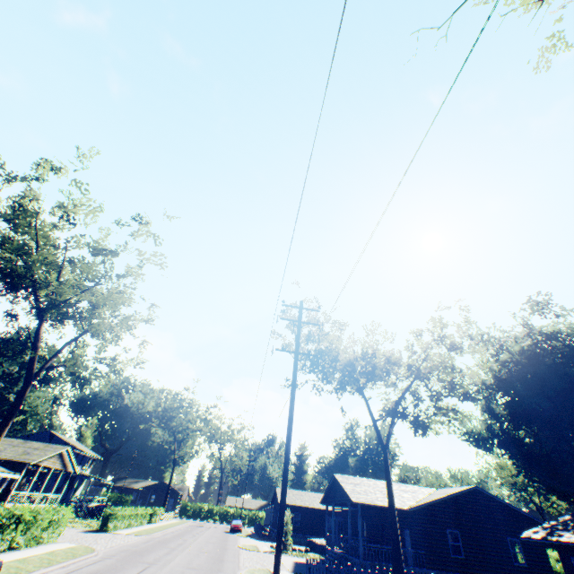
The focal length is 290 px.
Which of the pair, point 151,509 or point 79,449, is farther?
point 79,449

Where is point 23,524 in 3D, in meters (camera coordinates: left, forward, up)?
(14.40, 15.70, -12.97)

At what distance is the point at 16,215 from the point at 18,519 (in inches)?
716

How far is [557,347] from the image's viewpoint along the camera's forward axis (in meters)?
36.9

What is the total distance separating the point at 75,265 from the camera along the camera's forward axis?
20031 mm

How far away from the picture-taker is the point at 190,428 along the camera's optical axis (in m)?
59.0

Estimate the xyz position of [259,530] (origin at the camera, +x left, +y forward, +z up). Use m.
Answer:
(4.22, 44.28, -37.57)

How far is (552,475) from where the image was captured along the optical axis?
92.2ft

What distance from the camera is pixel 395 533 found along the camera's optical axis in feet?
54.3

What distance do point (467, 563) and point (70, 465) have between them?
43471 mm

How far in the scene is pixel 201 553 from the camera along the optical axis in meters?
22.5

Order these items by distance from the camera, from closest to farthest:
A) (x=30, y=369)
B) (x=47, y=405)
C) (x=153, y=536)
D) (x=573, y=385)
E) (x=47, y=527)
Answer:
(x=47, y=527)
(x=30, y=369)
(x=153, y=536)
(x=573, y=385)
(x=47, y=405)

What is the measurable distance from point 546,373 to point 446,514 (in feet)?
71.7

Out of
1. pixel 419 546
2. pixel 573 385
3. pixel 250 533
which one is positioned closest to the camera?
pixel 419 546

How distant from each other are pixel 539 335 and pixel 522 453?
47.2 ft

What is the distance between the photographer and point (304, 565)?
23.7 metres

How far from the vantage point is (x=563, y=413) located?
107 ft

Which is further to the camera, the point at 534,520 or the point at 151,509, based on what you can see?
the point at 151,509

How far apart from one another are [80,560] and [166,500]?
4702 centimetres

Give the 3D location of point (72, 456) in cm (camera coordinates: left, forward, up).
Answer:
(2648, 3538, -2095)

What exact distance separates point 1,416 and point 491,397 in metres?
84.1

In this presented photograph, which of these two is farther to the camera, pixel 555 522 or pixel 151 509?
pixel 151 509

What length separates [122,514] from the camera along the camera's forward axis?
1164 inches
